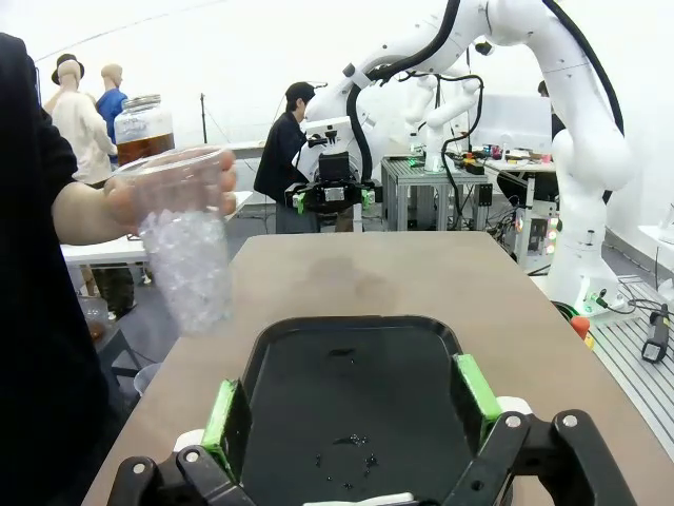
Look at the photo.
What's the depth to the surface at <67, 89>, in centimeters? 158.8
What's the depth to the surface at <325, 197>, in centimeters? 58.1
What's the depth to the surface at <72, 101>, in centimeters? 158.0
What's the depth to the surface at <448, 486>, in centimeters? 30.2
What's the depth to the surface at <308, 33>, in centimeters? 357.4
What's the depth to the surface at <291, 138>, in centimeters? 200.2
